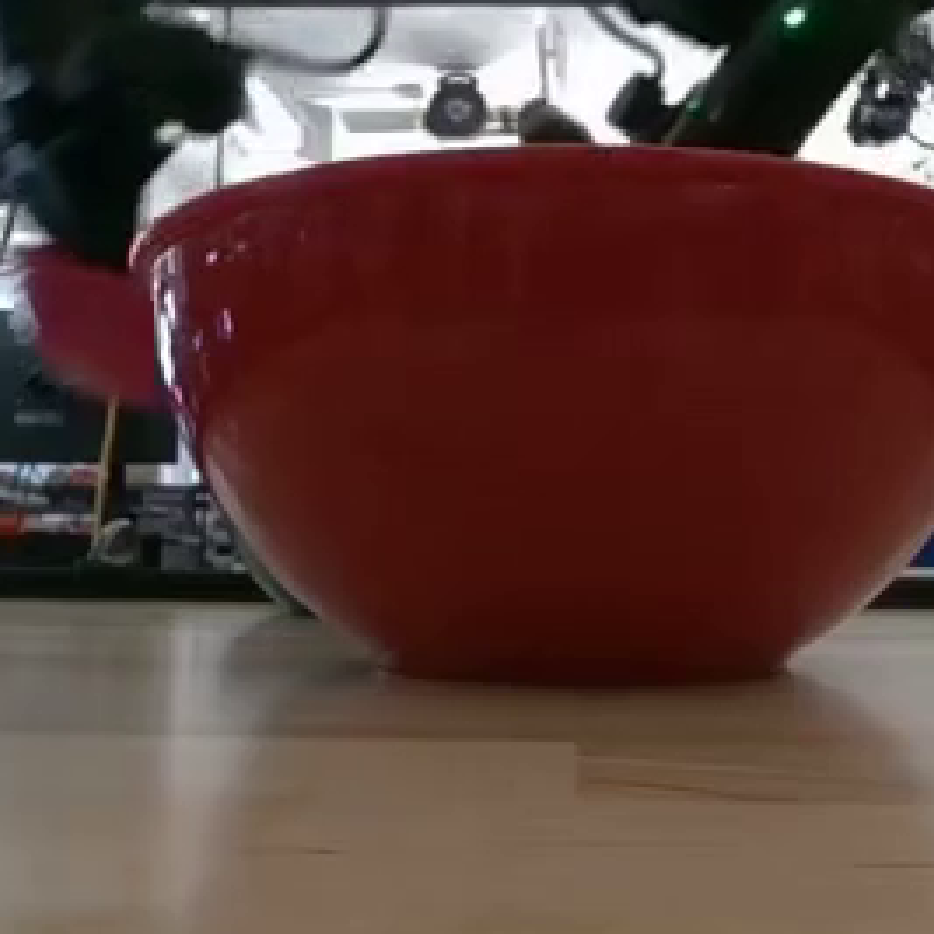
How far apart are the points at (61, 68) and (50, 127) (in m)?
0.067
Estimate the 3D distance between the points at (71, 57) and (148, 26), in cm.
3.0
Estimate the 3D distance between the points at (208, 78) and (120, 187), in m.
0.082
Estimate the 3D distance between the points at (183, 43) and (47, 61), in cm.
7.6
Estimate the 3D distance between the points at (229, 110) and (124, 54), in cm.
11.9
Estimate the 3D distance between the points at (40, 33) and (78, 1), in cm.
2.1
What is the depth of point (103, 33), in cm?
41.7
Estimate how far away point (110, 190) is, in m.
0.492
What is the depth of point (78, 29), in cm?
47.5
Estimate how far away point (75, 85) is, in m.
0.426
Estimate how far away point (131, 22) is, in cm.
42.6
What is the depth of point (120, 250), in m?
0.495
